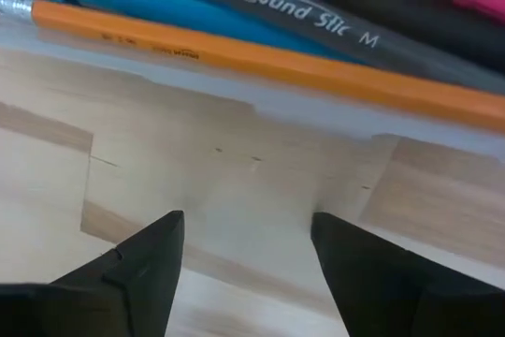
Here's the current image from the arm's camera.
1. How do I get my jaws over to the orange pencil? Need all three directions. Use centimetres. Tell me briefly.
Move 4.3 centimeters to the right, 4.6 centimeters up and 3.4 centimeters back.
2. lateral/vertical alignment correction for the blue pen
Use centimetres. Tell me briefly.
Translate 0.4 centimeters to the left and 6.2 centimeters up.
